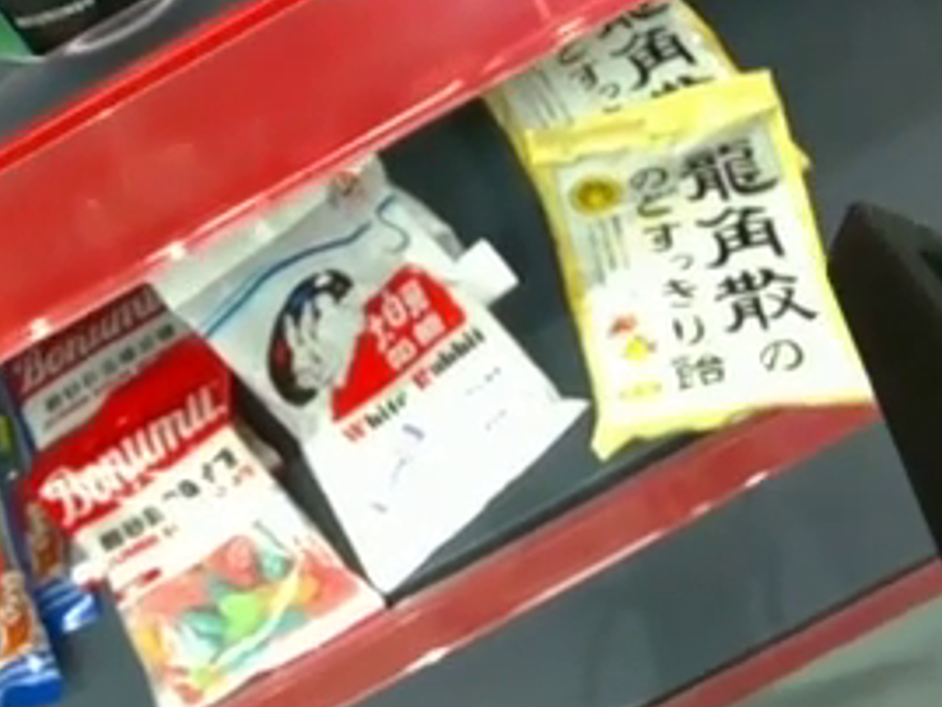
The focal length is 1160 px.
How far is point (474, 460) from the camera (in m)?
0.58
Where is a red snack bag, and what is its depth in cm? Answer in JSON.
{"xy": [236, 589], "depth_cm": 58.8}
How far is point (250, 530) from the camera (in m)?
0.59
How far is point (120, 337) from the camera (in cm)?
66.5
